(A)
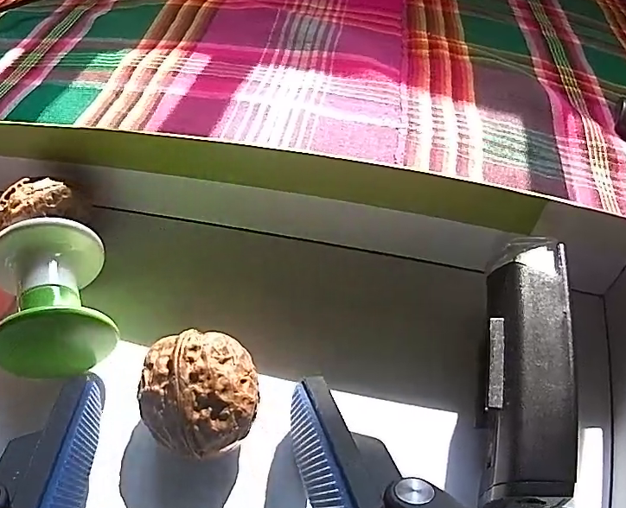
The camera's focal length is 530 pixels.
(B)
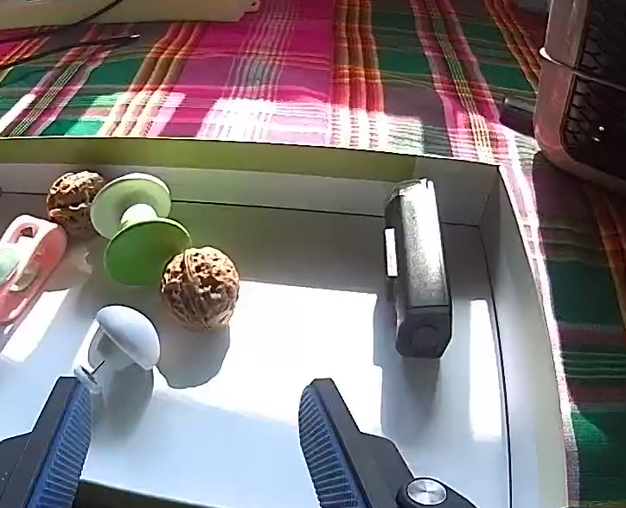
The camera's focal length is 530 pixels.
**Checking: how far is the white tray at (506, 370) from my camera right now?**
Around 0.185 m.

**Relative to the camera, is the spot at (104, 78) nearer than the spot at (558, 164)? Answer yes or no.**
No.

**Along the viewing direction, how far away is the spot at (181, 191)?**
Around 0.235 m.

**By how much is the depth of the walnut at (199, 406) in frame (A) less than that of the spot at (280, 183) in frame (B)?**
0.119 m.

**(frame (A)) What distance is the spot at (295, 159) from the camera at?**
Around 0.141 m.

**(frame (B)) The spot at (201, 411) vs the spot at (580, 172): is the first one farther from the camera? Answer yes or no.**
No.

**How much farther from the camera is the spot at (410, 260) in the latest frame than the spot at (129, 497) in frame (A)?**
0.073 m.

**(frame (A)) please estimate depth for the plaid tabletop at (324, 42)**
Around 0.241 m.

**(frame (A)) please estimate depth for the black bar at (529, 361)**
Around 0.116 m.

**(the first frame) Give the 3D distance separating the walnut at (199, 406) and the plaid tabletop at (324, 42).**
Around 0.190 m.

